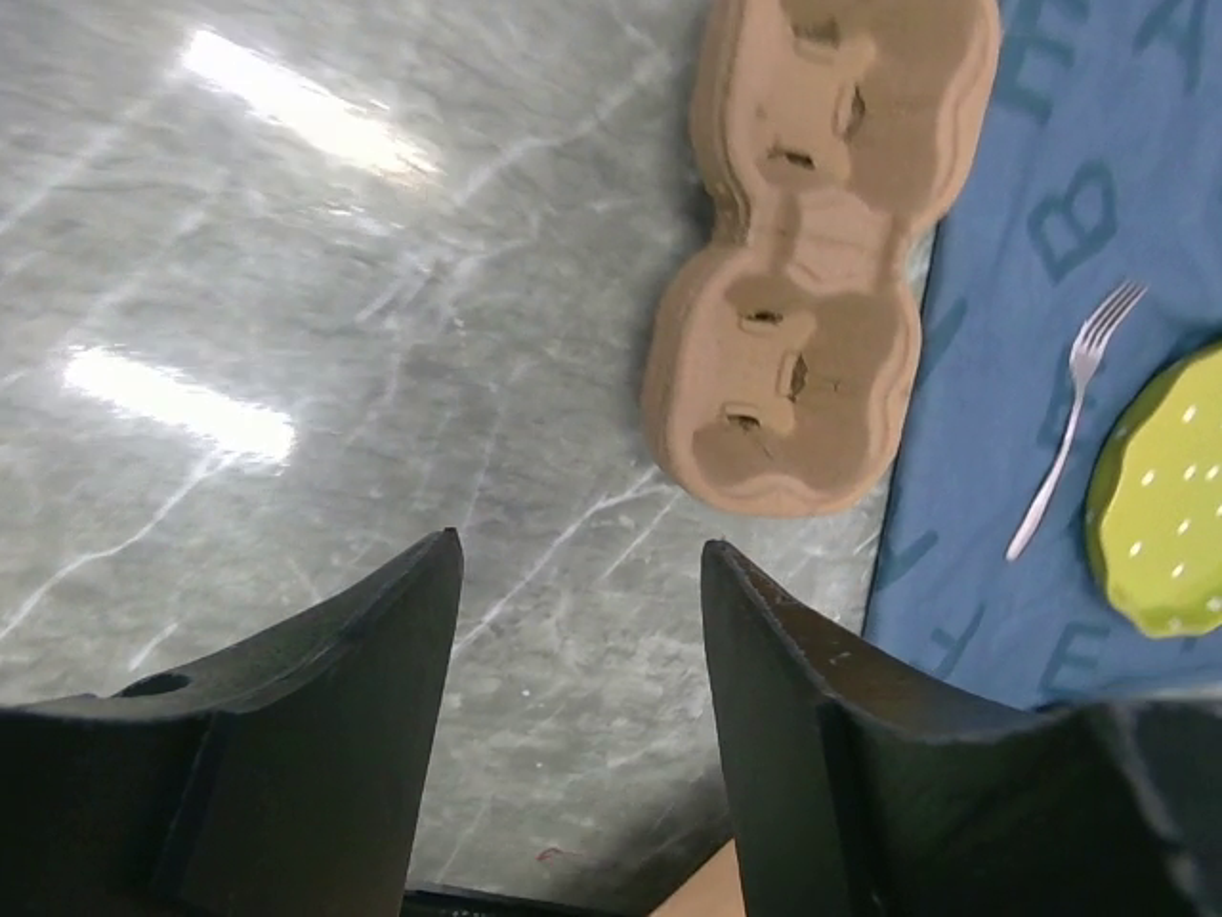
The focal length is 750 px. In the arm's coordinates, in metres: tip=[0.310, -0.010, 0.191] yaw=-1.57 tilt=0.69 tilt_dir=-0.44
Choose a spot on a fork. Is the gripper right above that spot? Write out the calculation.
Fork: pixel (1089, 348)
Going straight down, the gripper lands at: (454, 397)
Error right in the image ≈ 0.341 m
Error up in the image ≈ 0.013 m
Image right, in the arm's axes = (cos(yaw), sin(yaw)) = (cos(-1.57), sin(-1.57)) = (0.001, -1.000)
Image up, in the arm's axes = (-sin(yaw), cos(yaw)) = (1.000, 0.001)
Move = error right · image right + error up · image up = 0.341 · (0.001, -1.000) + 0.013 · (1.000, 0.001) = (0.013, -0.341) m
Goal = tip + move = (0.310, -0.010) + (0.013, -0.341) = (0.323, -0.351) m
Distance to move = √(0.013² + (-0.341)²) = 0.341 m
Lined up (within 0.02 m)? 0.341 ≥ 0.02, so no
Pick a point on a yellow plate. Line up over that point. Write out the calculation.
Yellow plate: pixel (1156, 486)
Going straight down, the gripper lands at: (454, 397)
Error right in the image ≈ 0.413 m
Error up in the image ≈ -0.071 m
Image right, in the arm's axes = (cos(yaw), sin(yaw)) = (cos(-1.57), sin(-1.57)) = (0.001, -1.000)
Image up, in the arm's axes = (-sin(yaw), cos(yaw)) = (1.000, 0.001)
Move = error right · image right + error up · image up = 0.413 · (0.001, -1.000) + (-0.071) · (1.000, 0.001) = (-0.071, -0.413) m
Goal = tip + move = (0.310, -0.010) + (-0.071, -0.413) = (0.239, -0.423) m
Distance to move = √((-0.071)² + (-0.413)²) = 0.419 m
Lined up before the move (within 0.02 m)? 0.419 ≥ 0.02, so no
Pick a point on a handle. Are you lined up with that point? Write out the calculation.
Handle: pixel (1041, 501)
Going straight down, the gripper lands at: (454, 397)
Error right in the image ≈ 0.328 m
Error up in the image ≈ -0.074 m
Image right, in the arm's axes = (cos(yaw), sin(yaw)) = (cos(-1.57), sin(-1.57)) = (0.001, -1.000)
Image up, in the arm's axes = (-sin(yaw), cos(yaw)) = (1.000, 0.001)
Move = error right · image right + error up · image up = 0.328 · (0.001, -1.000) + (-0.074) · (1.000, 0.001) = (-0.074, -0.328) m
Goal = tip + move = (0.310, -0.010) + (-0.074, -0.328) = (0.236, -0.338) m
Distance to move = √((-0.074)² + (-0.328)²) = 0.336 m
Lined up (within 0.02 m)? 0.336 ≥ 0.02, so no
